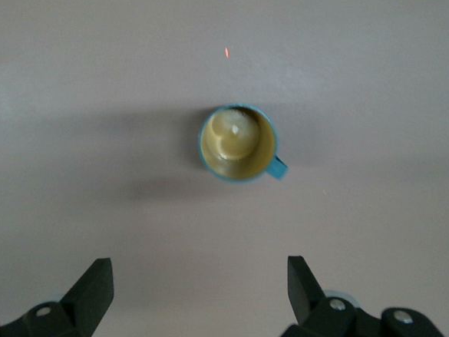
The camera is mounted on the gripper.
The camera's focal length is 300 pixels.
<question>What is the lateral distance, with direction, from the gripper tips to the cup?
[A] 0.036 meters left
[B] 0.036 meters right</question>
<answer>B</answer>
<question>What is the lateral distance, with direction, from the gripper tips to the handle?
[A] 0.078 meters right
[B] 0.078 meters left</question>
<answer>A</answer>
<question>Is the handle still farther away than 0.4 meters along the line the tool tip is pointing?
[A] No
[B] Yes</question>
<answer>A</answer>
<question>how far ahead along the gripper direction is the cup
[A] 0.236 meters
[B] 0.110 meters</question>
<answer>A</answer>
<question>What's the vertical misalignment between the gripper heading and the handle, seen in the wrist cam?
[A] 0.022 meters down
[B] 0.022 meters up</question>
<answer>B</answer>
